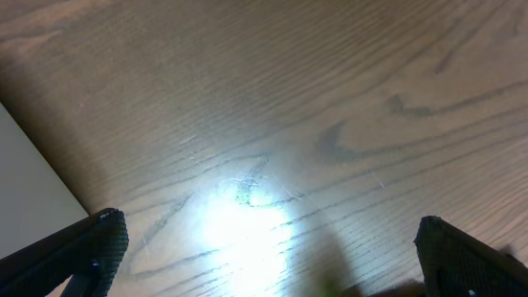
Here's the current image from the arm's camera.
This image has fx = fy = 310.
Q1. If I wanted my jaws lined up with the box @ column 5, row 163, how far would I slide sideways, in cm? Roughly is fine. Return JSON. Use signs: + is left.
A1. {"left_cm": 21}

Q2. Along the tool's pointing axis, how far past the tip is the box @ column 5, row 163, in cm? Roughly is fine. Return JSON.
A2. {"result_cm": 14}

